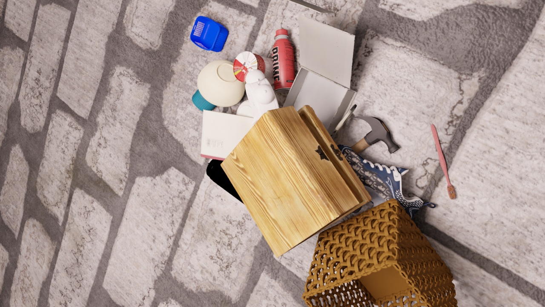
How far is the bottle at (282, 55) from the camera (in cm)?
112.8
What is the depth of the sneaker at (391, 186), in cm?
96.2
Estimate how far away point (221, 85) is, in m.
1.144
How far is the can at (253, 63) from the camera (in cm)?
114.6
